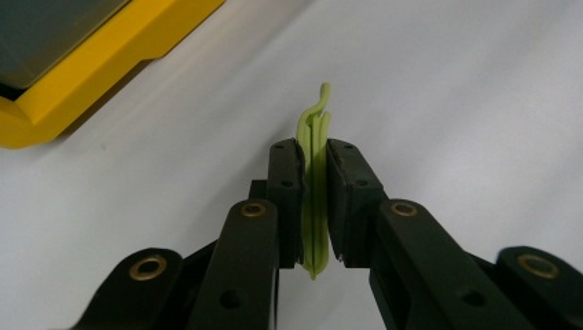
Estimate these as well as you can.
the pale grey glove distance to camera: Not found
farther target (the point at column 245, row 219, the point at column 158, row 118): The point at column 158, row 118
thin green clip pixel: column 314, row 171
